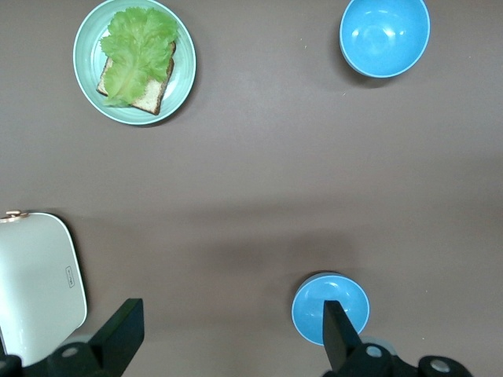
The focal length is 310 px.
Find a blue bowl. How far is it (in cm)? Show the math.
Pixel: (385, 33)
Endpoints: (339, 38), (428, 38)
Apparent size = 428 - 339 = 89 px
Physical size: about 12.9 cm
Depth = focal length * physical size / apparent size = 310 * 12.9 / 89 = 44.9 cm
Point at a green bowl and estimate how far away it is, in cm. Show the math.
Pixel: (89, 59)
Endpoints: (73, 62), (196, 62)
Apparent size = 196 - 73 = 123 px
Physical size: about 19.9 cm
Depth = focal length * physical size / apparent size = 310 * 19.9 / 123 = 50.2 cm
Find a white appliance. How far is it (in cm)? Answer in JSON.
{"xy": [42, 296], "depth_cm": 45.9}
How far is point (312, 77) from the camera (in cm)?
50.7
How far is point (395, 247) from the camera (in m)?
0.553
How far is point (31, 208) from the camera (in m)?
0.551
